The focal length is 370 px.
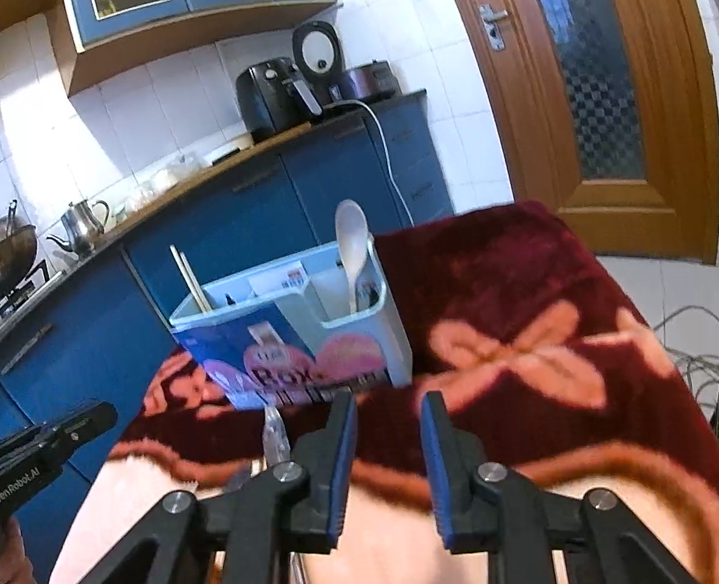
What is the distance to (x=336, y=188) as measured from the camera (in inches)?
41.94

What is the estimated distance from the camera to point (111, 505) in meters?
0.274

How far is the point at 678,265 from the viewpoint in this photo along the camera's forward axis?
1.013m

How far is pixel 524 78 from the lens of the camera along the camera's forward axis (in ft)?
3.455

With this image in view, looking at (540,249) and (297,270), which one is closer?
(297,270)

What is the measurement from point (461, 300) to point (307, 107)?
98.8 cm

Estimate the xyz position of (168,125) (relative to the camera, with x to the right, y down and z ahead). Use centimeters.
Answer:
(-69.2, -60.0, 111.1)

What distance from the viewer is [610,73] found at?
2.825 feet

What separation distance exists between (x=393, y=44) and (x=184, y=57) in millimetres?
829

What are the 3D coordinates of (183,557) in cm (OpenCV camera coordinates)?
(-3.5, 5.0, 5.1)

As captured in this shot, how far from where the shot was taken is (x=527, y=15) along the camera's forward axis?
0.896 metres

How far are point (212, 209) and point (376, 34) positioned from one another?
1.092m

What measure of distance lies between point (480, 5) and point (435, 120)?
0.536 m

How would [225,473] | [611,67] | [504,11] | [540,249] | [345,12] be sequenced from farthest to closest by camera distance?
[345,12], [504,11], [611,67], [540,249], [225,473]

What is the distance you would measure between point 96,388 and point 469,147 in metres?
1.472

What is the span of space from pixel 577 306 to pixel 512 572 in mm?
297

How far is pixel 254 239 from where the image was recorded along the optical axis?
87.1 cm

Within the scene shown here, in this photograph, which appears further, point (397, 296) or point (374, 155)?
point (374, 155)

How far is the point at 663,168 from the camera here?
0.913 m

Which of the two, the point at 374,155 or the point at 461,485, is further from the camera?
the point at 374,155

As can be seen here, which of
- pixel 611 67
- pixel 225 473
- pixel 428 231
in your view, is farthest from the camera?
pixel 611 67

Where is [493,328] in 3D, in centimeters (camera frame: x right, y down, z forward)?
(12.0, 3.2, 31.7)

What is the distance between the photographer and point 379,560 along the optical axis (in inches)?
6.68
